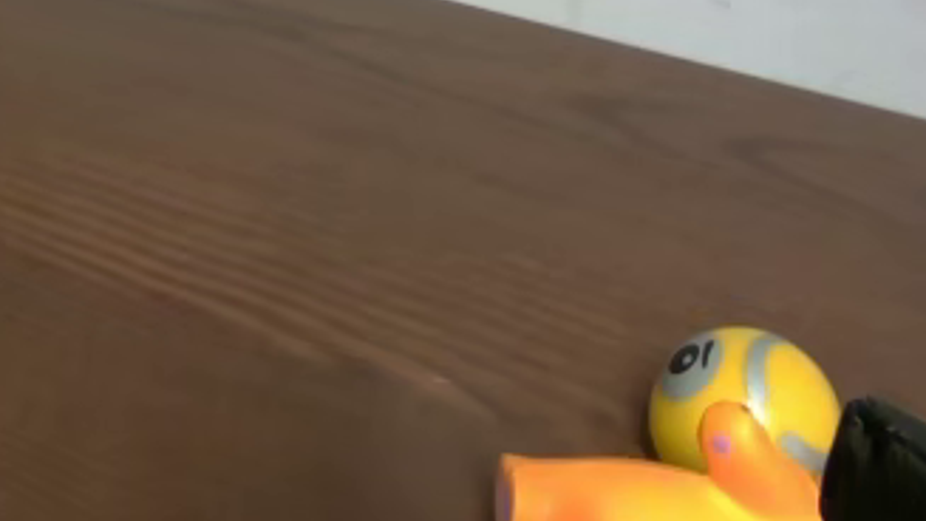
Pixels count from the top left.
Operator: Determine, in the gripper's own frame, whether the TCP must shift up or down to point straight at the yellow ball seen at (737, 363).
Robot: down
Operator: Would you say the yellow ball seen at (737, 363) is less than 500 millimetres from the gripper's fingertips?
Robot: yes
